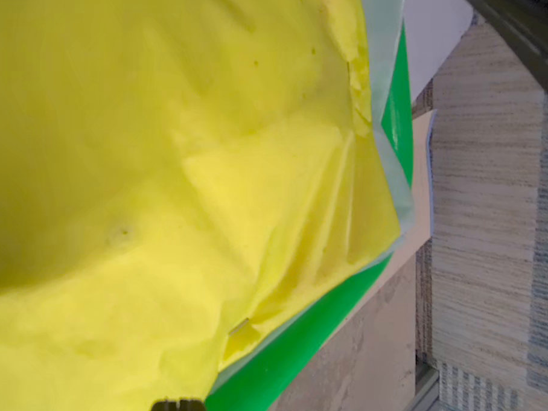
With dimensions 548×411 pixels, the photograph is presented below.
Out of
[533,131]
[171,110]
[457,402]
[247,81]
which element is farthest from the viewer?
[457,402]

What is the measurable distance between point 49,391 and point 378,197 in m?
0.173

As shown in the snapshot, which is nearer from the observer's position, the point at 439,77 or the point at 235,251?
the point at 235,251

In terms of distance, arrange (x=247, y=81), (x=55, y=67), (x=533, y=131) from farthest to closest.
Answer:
1. (x=533, y=131)
2. (x=247, y=81)
3. (x=55, y=67)

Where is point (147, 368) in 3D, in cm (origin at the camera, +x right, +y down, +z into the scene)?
(-4.2, 5.0, 12.9)

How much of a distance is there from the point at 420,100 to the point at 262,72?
41.1 cm

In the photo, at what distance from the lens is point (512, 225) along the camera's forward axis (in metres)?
0.550

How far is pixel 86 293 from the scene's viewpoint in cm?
11.0

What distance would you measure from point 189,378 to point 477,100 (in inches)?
19.67

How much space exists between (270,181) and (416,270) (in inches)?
18.98

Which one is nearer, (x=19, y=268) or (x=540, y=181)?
(x=19, y=268)

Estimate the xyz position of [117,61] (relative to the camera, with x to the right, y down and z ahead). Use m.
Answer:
(-0.045, -0.039, 0.109)

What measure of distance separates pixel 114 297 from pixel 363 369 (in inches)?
17.01

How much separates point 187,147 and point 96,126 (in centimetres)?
2.9

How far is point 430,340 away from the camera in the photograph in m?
0.651

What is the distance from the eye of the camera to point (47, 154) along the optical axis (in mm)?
100

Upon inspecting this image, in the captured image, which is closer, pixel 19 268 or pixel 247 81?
pixel 19 268

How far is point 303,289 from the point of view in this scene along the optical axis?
0.190 m

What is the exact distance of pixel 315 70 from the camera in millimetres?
168

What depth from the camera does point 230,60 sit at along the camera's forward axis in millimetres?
135

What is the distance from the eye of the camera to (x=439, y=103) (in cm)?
55.7

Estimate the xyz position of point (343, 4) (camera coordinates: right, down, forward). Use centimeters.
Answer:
(2.7, -7.9, 17.7)

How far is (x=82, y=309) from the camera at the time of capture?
0.111m
